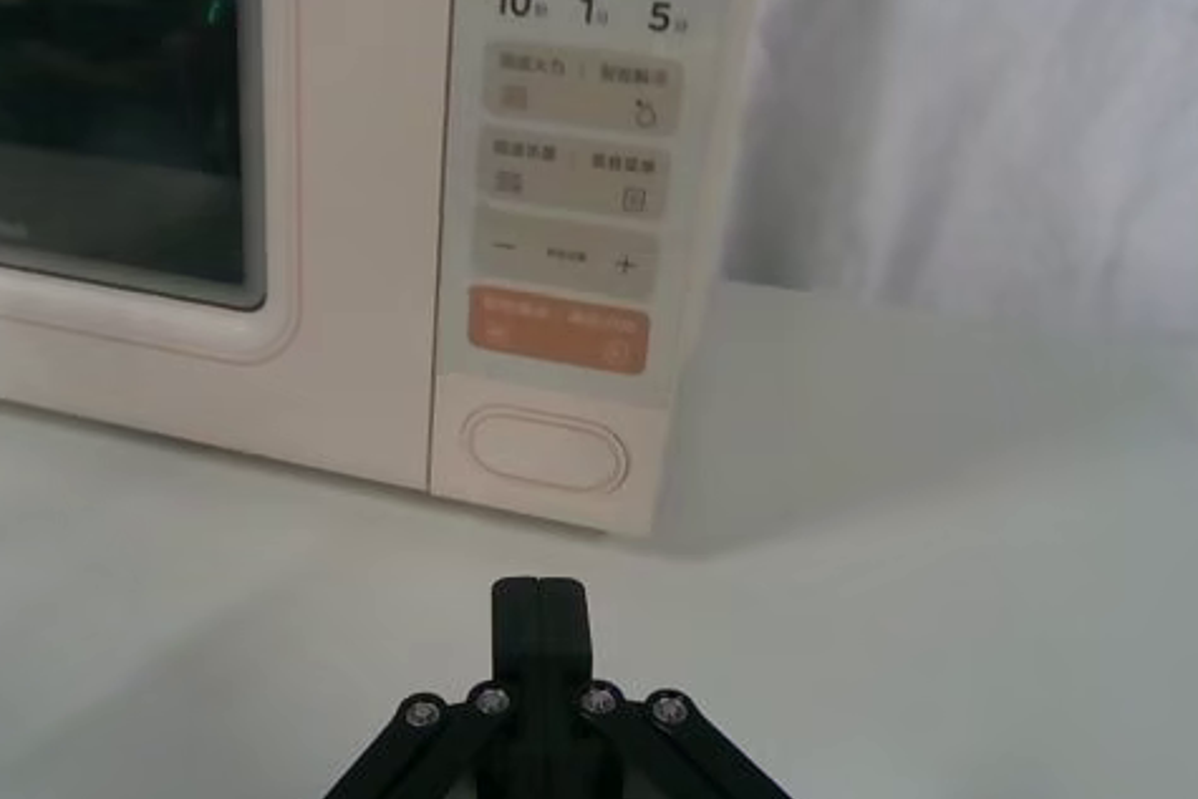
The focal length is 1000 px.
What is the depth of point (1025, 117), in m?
0.61
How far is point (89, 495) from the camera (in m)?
0.37
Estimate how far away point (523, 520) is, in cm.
37.1
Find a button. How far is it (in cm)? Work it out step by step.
Position in the image: (551, 444)
Edges: (462, 436), (626, 465)
Size in pixels = √((626 − 462)² + (465 − 436)²) = 167 px
Actual size ≈ 5.7 cm
Distance from the camera = focal length × actual size ÷ size in pixels = 1000 × 5.7 ÷ 167 = 34.1 cm
